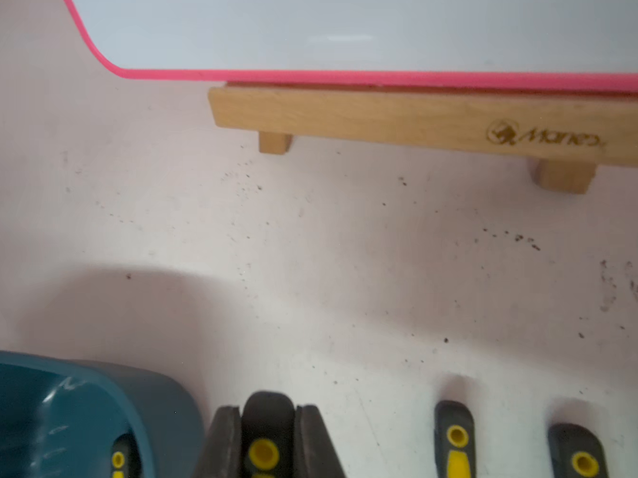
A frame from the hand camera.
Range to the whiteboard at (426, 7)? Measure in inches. Its depth is about 5.2in.
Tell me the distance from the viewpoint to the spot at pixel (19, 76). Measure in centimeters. It's 31.1cm away.
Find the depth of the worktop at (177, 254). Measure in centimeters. About 22.0cm.
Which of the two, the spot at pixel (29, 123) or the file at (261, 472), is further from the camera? The spot at pixel (29, 123) is the more distant one.
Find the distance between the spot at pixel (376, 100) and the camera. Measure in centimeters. The depth is 14.8cm.
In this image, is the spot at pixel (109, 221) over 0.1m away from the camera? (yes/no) Yes.
